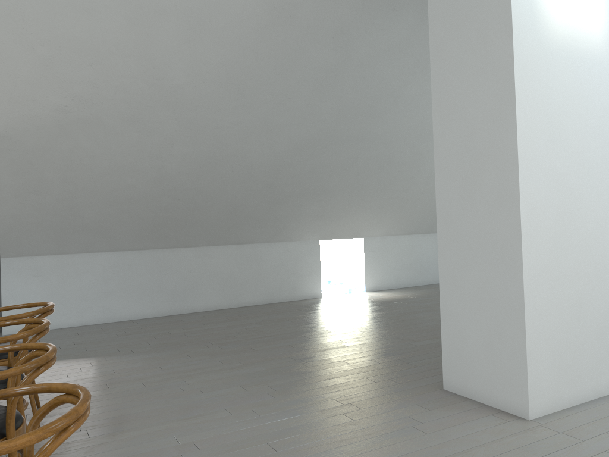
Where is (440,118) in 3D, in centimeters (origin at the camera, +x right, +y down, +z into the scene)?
(94, -65, 366)

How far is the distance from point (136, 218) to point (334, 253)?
52.0ft

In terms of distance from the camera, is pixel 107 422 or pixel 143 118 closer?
pixel 107 422

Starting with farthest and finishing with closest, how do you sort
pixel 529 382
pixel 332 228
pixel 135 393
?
pixel 332 228 > pixel 135 393 > pixel 529 382

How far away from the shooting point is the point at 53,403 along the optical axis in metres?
1.66

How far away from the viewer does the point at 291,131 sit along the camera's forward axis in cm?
609

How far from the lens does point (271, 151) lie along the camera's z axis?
6258 mm

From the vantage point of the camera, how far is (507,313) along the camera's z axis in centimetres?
320

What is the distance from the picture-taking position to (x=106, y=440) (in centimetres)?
302

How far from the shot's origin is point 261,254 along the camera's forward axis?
7851mm

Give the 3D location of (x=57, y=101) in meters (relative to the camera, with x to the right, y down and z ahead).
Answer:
(-2.23, -1.00, 4.76)

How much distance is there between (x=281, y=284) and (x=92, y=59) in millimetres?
4465

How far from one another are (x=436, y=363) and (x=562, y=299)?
140cm

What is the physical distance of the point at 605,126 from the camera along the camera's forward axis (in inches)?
139

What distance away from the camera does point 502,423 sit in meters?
3.05

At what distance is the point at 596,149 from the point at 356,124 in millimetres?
3236

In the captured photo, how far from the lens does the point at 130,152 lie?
18.2 feet

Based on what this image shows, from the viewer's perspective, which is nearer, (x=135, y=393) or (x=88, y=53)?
(x=135, y=393)

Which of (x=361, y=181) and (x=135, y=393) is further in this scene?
(x=361, y=181)

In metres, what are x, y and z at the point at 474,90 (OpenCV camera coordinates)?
(1.09, -0.78, 3.38)

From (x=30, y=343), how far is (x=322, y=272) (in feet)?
64.6

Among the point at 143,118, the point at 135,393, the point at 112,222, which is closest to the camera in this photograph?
the point at 135,393

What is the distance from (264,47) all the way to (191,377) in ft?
9.99
